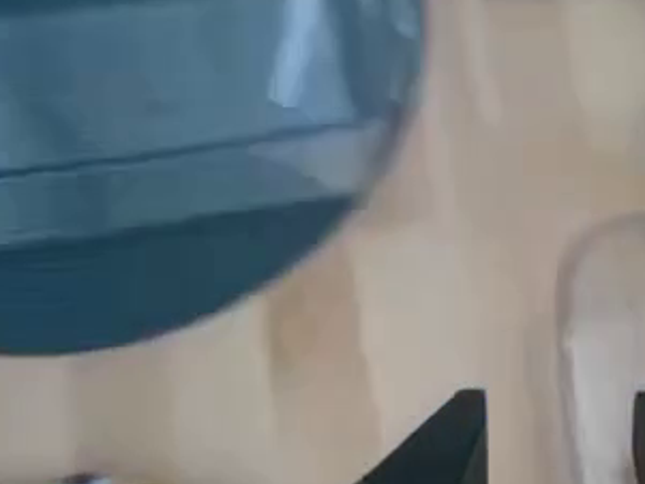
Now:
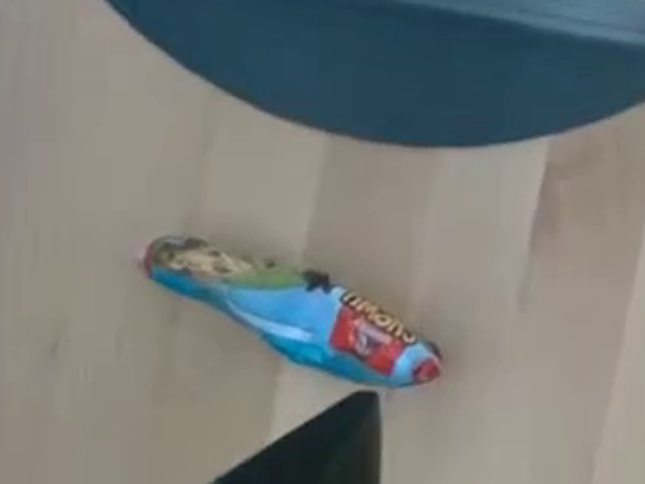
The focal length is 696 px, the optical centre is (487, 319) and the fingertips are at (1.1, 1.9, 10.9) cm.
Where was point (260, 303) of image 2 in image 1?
out of view
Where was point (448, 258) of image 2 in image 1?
[206, 421]
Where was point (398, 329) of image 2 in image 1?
out of view
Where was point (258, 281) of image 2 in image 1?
out of view
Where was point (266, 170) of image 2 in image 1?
[14, 407]
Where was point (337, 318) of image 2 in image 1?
out of view
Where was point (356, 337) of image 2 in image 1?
out of view
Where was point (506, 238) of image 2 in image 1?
[250, 389]
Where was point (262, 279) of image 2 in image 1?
out of view
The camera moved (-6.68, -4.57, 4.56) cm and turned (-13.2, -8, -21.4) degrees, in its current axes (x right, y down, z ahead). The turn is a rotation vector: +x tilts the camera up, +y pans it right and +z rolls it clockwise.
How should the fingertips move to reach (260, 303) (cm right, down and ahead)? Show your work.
In image 1: out of view, so can't triangulate
Depth by eye ≈ 27.2 cm
Right of the camera = (x - centre x) * depth / focal length = (260 - 487) * 27.2 / 696 = -8.9 cm
Down from the camera = (y - centre y) * depth / focal length = (303 - 319) * 27.2 / 696 = -0.6 cm
From the fingertips = (right, down, depth) - fingertips = (-8.9, -0.6, 27.2) - (1.1, 1.9, 10.9) = (-10.0, -2.5, 16.3) cm
Would closing now pinch that exact spot? no
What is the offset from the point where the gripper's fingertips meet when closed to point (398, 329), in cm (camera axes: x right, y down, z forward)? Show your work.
In image 1: out of view, so can't triangulate
Depth by eye ≈ 27.6 cm
Right of the camera = (x - centre x) * depth / focal length = (398 - 487) * 27.6 / 696 = -3.5 cm
Down from the camera = (y - centre y) * depth / focal length = (329 - 319) * 27.6 / 696 = 0.4 cm
From the fingertips = (right, down, depth) - fingertips = (-3.5, 0.4, 27.6) - (1.1, 1.9, 10.9) = (-4.6, -1.5, 16.7) cm
Would closing now pinch that exact spot? no
